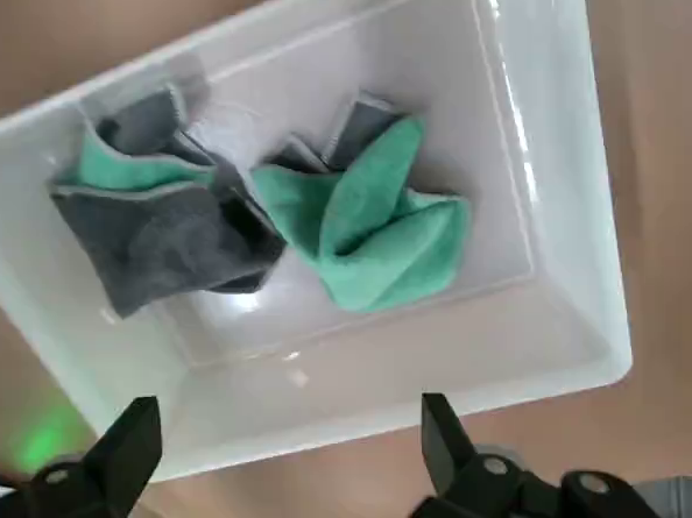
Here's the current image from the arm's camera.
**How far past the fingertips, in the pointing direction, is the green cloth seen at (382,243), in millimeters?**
110

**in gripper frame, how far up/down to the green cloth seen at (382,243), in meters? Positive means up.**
+0.040

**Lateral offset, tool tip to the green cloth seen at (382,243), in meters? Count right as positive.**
+0.044

